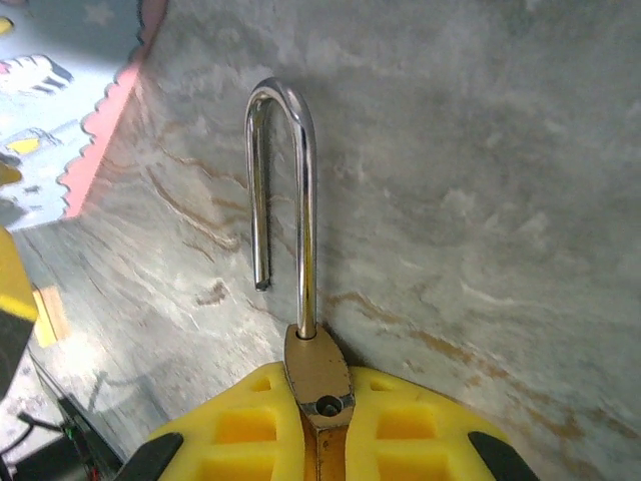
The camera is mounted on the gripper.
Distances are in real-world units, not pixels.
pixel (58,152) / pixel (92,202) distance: 4.8 cm
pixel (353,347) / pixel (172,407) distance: 15.3 cm
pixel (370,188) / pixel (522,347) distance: 3.7 cm
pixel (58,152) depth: 14.7 cm
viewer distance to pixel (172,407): 20.2 cm
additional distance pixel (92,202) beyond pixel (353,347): 10.0 cm
